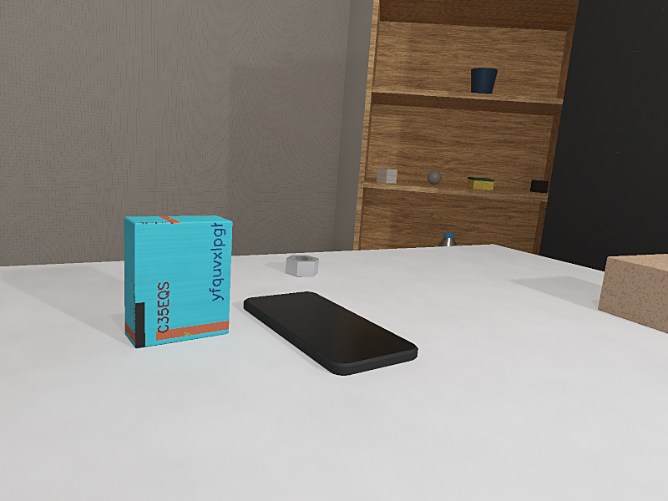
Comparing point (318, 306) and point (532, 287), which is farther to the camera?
point (532, 287)

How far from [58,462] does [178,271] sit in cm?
14.1

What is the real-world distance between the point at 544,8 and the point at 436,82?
36.8 centimetres

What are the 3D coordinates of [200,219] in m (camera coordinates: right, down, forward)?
(-0.091, -0.021, 0.336)

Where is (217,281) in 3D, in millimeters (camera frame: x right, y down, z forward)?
(-81, 22, 341)

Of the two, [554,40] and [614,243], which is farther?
[554,40]

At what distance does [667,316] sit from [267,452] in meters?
0.384

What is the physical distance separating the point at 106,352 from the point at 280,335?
114 mm

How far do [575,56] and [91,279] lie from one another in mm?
840

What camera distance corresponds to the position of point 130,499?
0.185 meters

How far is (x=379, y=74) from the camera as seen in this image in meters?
1.600

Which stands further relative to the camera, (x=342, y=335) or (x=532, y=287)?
(x=532, y=287)

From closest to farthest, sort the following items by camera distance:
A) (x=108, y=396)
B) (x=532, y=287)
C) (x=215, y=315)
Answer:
(x=108, y=396), (x=215, y=315), (x=532, y=287)

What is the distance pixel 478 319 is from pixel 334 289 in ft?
0.463

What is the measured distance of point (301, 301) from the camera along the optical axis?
1.363 feet

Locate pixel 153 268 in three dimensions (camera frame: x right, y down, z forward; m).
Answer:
(-0.115, 0.011, 0.313)

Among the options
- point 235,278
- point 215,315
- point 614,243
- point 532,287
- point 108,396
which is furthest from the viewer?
point 614,243

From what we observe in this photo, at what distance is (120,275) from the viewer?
48.5 cm

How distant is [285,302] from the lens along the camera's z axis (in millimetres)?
410

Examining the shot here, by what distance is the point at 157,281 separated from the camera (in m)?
0.317

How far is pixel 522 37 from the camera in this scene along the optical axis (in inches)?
60.69

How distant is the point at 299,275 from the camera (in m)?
0.528

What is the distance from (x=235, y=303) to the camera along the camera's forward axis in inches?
16.71
